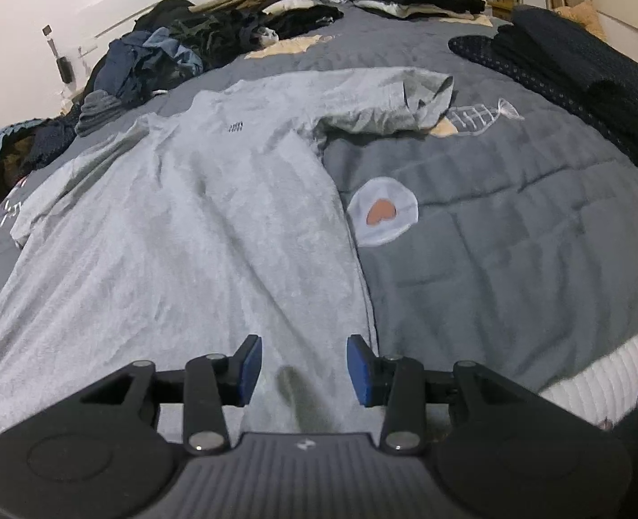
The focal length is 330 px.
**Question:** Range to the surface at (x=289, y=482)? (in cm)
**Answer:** 4.6 cm.

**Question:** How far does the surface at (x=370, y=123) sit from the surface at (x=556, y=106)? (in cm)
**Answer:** 26.4 cm.

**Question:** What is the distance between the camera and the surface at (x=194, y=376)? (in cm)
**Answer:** 8.4 cm.

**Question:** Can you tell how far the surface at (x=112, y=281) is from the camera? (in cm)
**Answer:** 26.9 cm.

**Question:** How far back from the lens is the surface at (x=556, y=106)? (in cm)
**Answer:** 32.3 cm.

